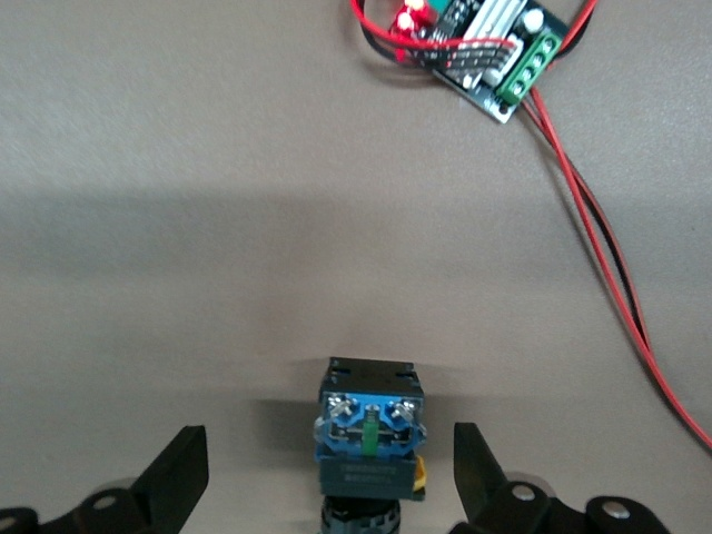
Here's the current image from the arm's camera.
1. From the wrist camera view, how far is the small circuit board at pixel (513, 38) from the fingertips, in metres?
0.152 metres
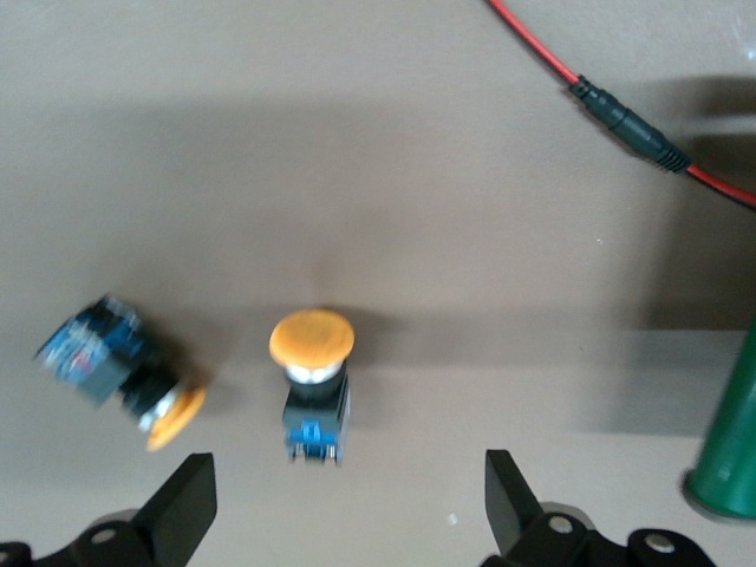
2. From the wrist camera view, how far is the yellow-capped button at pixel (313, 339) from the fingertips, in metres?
0.066 metres
